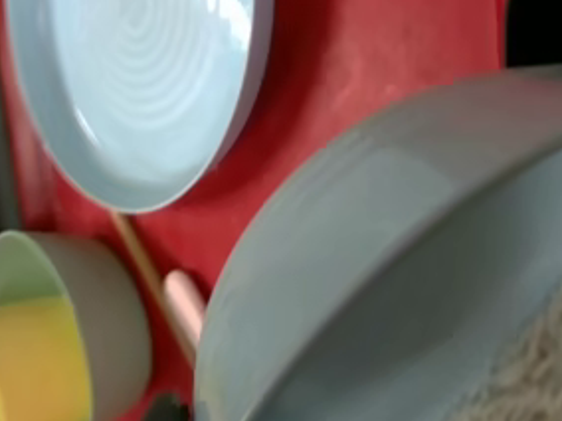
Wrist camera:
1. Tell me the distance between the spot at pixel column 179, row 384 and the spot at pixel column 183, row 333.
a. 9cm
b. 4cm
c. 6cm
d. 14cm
b
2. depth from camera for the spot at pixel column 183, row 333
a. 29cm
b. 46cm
a
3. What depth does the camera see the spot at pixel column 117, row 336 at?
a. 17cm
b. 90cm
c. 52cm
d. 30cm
d
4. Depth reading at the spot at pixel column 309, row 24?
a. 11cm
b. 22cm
b
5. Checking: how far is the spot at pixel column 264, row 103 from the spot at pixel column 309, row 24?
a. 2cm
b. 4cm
b
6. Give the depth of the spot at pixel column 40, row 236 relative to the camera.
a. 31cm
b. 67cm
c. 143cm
a
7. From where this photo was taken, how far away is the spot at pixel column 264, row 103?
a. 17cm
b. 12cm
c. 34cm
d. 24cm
d
